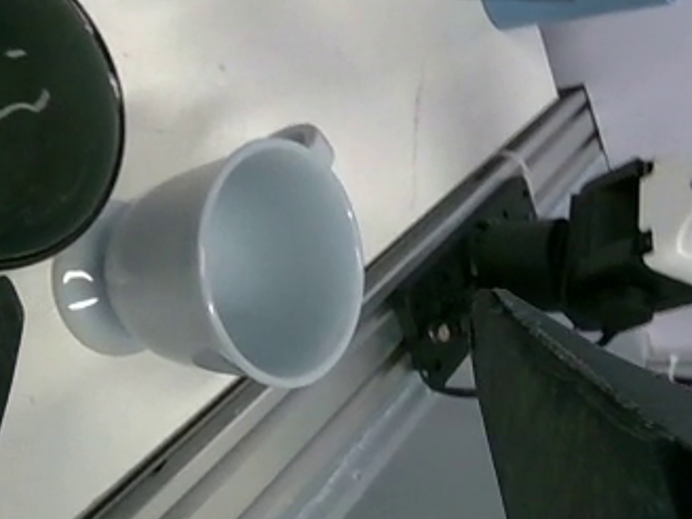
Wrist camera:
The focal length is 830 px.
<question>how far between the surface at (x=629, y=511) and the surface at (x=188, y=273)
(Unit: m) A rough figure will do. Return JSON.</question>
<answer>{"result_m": 0.19}</answer>
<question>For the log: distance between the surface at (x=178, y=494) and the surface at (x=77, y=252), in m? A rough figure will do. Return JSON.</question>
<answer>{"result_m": 0.12}</answer>
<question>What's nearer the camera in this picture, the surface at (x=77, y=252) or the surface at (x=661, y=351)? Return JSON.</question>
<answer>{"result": "surface at (x=77, y=252)"}</answer>
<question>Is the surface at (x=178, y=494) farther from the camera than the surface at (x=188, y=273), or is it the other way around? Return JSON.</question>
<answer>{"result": "surface at (x=178, y=494)"}</answer>
